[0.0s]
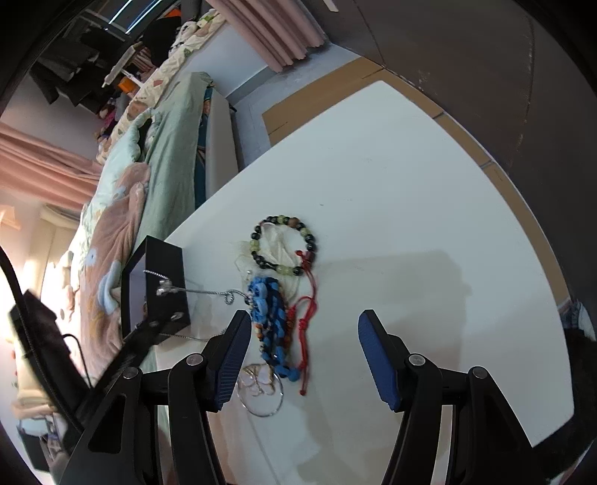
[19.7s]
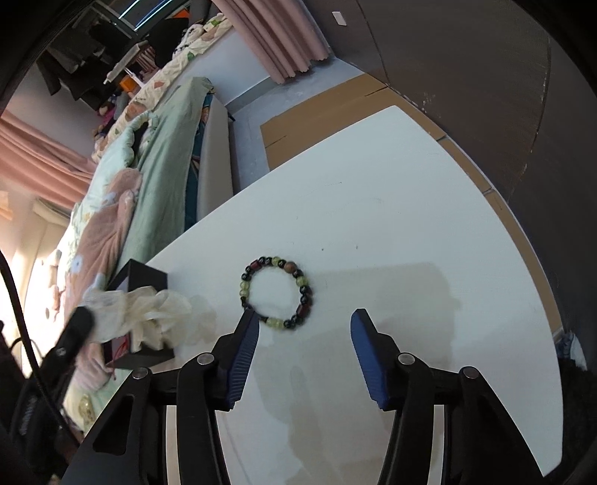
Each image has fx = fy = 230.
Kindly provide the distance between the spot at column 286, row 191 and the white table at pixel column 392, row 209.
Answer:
Just about 102 millimeters.
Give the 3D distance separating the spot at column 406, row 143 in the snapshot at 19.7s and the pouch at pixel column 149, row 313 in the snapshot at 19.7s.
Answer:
Around 267 millimeters.
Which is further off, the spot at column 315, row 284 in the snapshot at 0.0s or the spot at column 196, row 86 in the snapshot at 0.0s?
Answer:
The spot at column 196, row 86 in the snapshot at 0.0s is more distant.
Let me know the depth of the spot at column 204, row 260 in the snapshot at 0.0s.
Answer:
About 258 millimeters.
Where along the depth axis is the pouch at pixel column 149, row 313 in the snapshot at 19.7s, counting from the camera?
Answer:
Roughly 166 millimeters from the viewpoint.
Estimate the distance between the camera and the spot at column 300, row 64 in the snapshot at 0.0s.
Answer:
I'd estimate 1110 millimeters.
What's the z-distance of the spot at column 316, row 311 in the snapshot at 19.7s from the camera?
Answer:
159 millimeters.
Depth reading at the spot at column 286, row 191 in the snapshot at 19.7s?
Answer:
Roughly 212 millimeters from the viewpoint.
